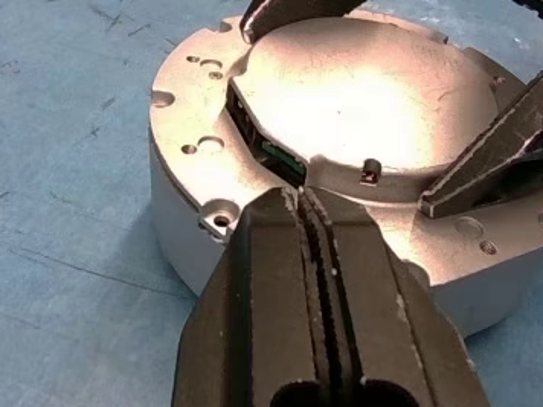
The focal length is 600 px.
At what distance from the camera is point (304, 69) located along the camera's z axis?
13.0 cm

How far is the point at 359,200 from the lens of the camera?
115mm

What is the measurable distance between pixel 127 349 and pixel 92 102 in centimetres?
9.3

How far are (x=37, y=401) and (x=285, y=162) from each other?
67 millimetres

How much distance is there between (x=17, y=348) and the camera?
0.123 m

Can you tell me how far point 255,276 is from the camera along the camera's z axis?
0.070m

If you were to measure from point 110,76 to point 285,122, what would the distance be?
0.345 feet

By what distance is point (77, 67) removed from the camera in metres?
0.203

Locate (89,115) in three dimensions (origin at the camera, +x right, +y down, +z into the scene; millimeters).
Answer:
(-57, -28, 184)

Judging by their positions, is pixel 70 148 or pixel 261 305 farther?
pixel 70 148

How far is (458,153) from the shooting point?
0.116m

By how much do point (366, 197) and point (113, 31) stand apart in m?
0.149

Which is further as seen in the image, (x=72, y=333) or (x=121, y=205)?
(x=121, y=205)

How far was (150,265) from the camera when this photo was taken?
143mm

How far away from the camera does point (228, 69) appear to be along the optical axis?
0.140m

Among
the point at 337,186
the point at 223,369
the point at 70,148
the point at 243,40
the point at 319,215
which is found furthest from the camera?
the point at 70,148

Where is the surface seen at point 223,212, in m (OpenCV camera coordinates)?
(-0.009, 0.002, 0.111)

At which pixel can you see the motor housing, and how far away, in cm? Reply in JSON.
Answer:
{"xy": [212, 211], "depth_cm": 11.1}
